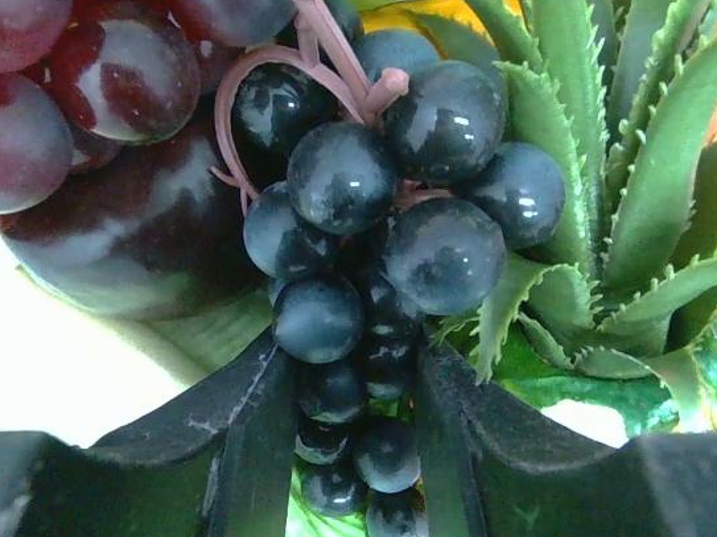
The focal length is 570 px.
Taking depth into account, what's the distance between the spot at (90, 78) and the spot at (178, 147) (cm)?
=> About 2.9 centimeters apart.
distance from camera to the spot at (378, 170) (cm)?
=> About 9.0 centimeters from the camera.
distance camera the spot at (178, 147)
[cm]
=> Around 10.9 centimeters.
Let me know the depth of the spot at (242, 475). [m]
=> It's roughly 0.084 meters from the lens.
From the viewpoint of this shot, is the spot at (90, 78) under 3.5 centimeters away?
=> no
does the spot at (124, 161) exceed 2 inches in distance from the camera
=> yes
